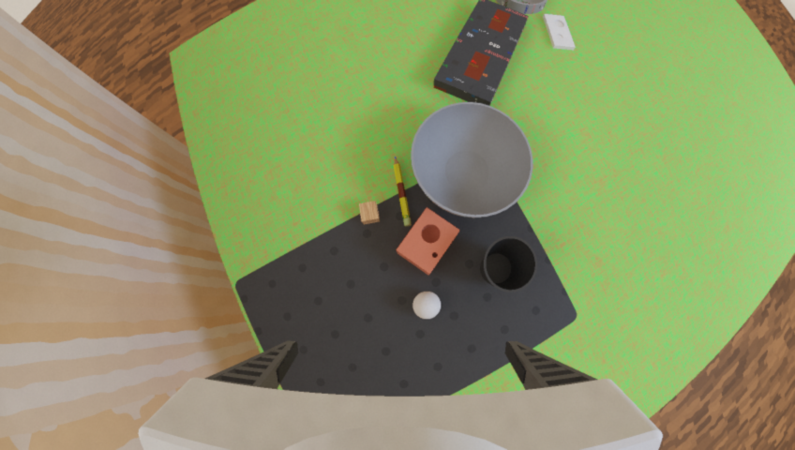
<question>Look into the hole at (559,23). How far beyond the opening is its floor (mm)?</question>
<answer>6</answer>
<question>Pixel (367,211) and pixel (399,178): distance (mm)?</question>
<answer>74</answer>
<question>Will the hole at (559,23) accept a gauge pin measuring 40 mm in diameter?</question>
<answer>Nope</answer>
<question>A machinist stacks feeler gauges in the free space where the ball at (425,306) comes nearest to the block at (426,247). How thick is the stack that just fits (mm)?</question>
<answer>24</answer>
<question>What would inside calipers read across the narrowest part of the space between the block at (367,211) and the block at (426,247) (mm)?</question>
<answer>51</answer>
